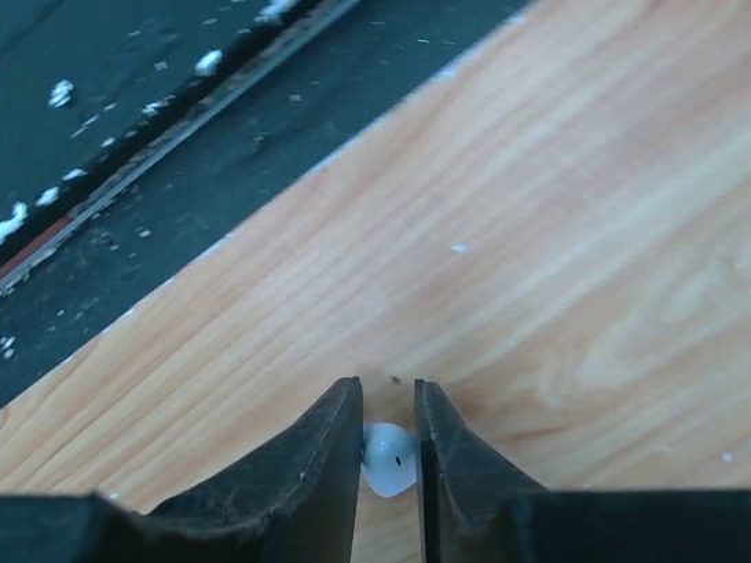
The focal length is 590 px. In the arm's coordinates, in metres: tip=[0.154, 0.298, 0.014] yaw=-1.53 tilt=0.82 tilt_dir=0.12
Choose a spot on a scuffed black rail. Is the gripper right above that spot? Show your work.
Scuffed black rail: pixel (0, 165)
Going straight down, the gripper lands at: (391, 395)
Gap right in the picture ≈ -0.112 m
Gap up in the picture ≈ 0.063 m
Picture right, in the arm's axes = (cos(yaw), sin(yaw)) = (cos(-1.53), sin(-1.53)) = (0.041, -0.999)
Picture up, in the arm's axes = (-sin(yaw), cos(yaw)) = (0.999, 0.041)
Move = gap right * picture right + gap up * picture up = -0.112 * (0.041, -0.999) + 0.063 * (0.999, 0.041) = (0.058, 0.114) m
New position = tip + move = (0.154, 0.298) + (0.058, 0.114) = (0.212, 0.412) m
Distance to move = sqrt(0.058^2 + 0.114^2) = 0.128 m
Lined up (within 0.02 m)? 0.128 >= 0.02, so no
